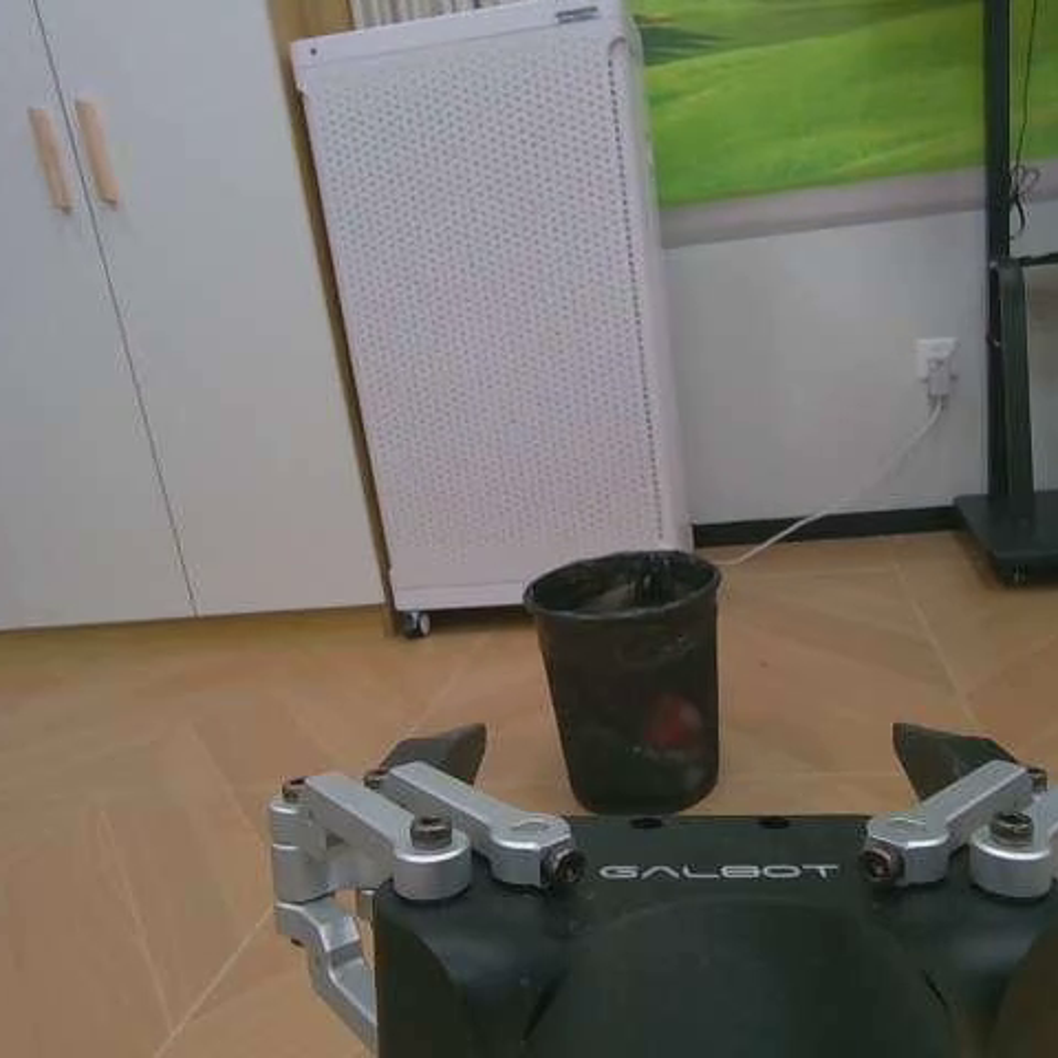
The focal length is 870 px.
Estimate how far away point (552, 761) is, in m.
1.173
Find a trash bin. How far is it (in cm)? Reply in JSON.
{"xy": [627, 622], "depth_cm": 91.4}
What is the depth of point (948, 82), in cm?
174.1
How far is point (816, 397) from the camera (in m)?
1.950
